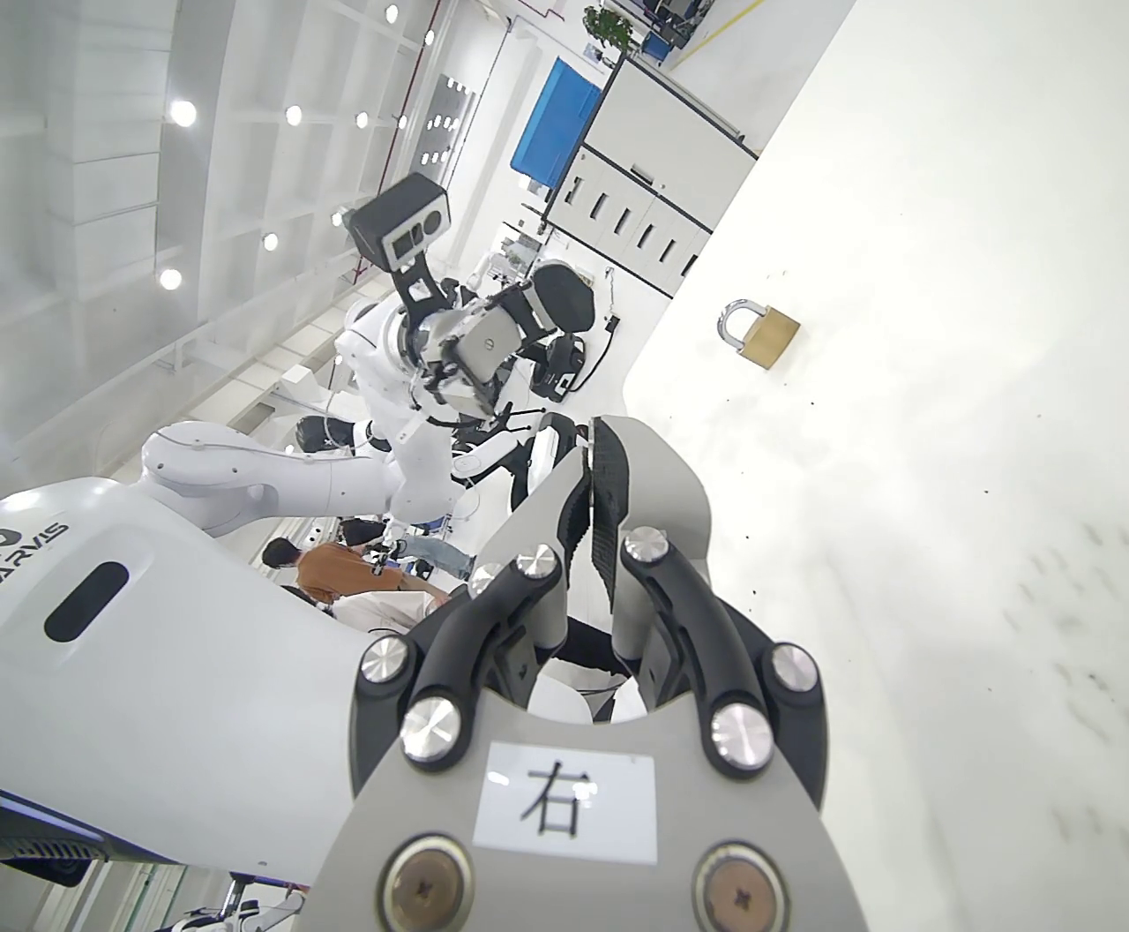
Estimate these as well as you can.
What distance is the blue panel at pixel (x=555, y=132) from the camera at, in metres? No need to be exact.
1.72 metres

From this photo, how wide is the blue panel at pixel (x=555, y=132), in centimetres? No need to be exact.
21 centimetres

